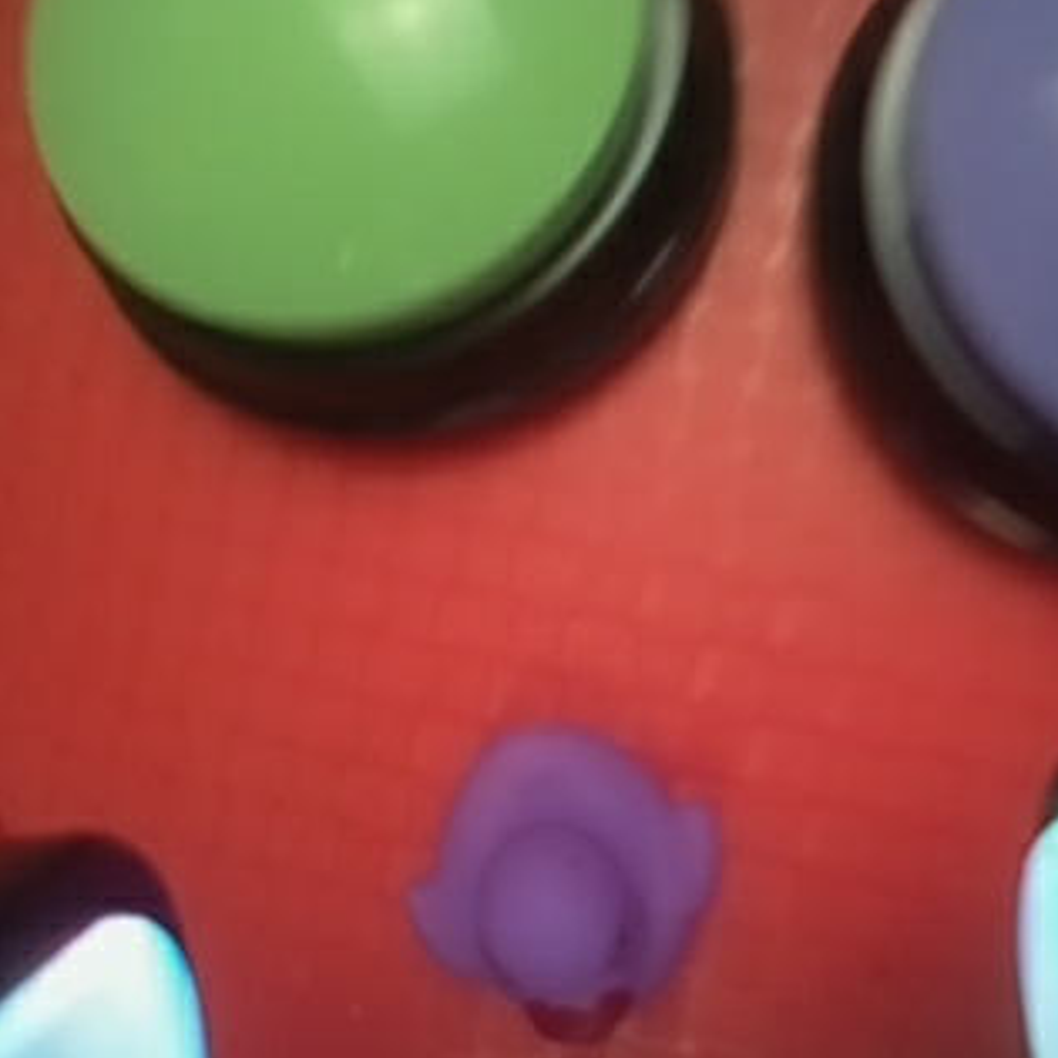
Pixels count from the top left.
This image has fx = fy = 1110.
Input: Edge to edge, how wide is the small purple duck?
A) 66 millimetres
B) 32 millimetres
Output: B
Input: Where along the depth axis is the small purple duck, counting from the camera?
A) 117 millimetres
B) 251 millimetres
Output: A
